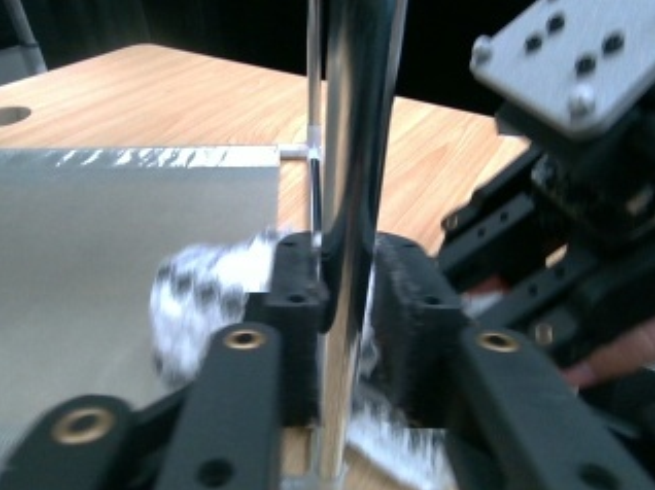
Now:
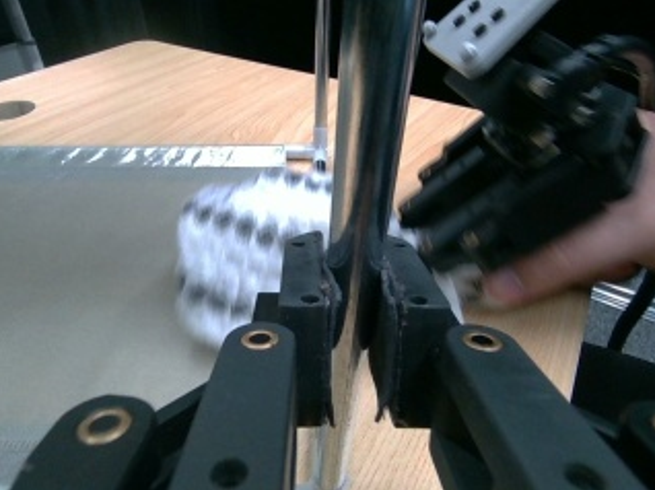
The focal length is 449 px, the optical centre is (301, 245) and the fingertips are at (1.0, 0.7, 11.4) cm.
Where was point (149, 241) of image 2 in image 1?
[146, 242]
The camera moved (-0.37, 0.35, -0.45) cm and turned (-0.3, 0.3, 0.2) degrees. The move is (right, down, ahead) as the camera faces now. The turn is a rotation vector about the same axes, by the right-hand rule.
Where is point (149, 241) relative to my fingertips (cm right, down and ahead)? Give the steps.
Same point in image 1: (146, 242)
Lens distortion: small
Corrected for the turn = (146, 242) rotated by (0.3, -0.3, -0.2) degrees = (143, 240)
Shift in x = 143 - 149 = -6 px, too small to triangulate
Depth ≈ 27.9 cm
Right of the camera = (x - centre x) * depth / focal length = (149 - 301) * 27.9 / 449 = -9.4 cm
Down from the camera = (y - centre y) * depth / focal length = (241 - 245) * 27.9 / 449 = -0.2 cm
From the fingertips = (right, down, depth) - fingertips = (-9.4, -0.2, 27.9) - (1.0, 0.7, 11.4) = (-10.4, -0.9, 16.5) cm
Between the fingers? no
